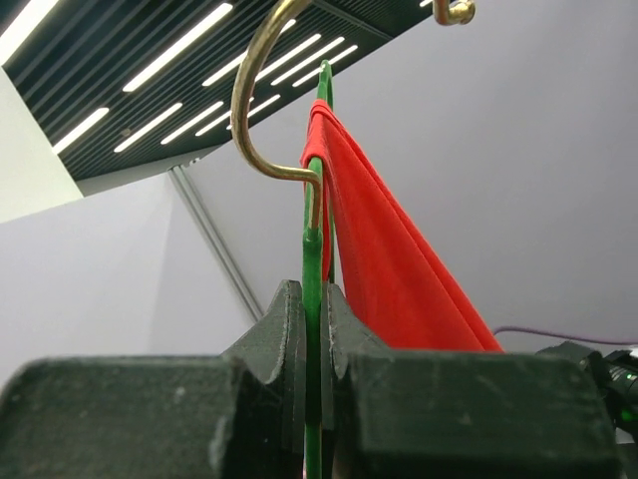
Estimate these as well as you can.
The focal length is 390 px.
The picture puts the surface at (353,326) at a depth of 9.7 centimeters.
Between the surface at (260,348) and the surface at (171,160), the one more in the foreground is the surface at (260,348).
The surface at (224,63) and the surface at (476,61) differ in depth, and the closer of them is the surface at (476,61).
From the look of it, the surface at (143,96) is 330.0 centimeters from the camera.
